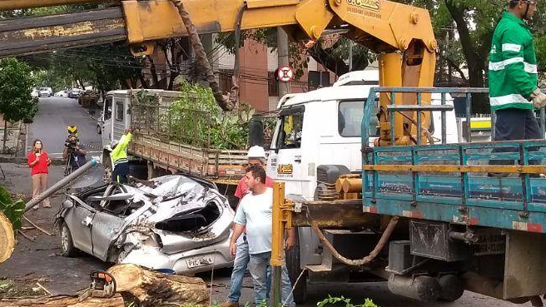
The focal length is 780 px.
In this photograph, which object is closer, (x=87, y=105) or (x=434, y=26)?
(x=434, y=26)

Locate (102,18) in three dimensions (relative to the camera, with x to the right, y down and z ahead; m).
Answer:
(-1.35, -1.07, 6.24)

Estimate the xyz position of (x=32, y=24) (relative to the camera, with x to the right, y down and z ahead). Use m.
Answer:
(-1.76, -0.94, 5.71)

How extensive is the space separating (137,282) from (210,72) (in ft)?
6.40

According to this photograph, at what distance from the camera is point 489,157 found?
18.8 ft

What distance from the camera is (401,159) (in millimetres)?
7043

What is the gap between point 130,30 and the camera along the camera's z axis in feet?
20.7

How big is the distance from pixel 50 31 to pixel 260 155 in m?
4.30

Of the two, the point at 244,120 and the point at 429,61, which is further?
the point at 244,120

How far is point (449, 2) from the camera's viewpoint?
20.7 meters

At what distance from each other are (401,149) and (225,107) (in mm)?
1610

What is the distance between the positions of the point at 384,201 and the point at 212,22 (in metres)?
2.27

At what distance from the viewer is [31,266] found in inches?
451

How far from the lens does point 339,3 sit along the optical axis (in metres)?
7.75

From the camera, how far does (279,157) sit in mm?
10340

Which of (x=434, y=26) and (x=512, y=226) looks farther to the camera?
(x=434, y=26)

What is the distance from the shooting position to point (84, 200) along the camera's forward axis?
11919 millimetres

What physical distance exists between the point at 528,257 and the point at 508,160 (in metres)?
0.73

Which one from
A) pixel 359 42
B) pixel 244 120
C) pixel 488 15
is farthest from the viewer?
pixel 488 15

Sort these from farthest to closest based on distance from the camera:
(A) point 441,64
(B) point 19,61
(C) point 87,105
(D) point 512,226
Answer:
1. (C) point 87,105
2. (B) point 19,61
3. (A) point 441,64
4. (D) point 512,226

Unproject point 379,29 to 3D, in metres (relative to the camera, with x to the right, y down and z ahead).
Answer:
(1.07, -1.25, 8.10)

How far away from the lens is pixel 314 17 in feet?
24.9

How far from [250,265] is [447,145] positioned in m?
2.74
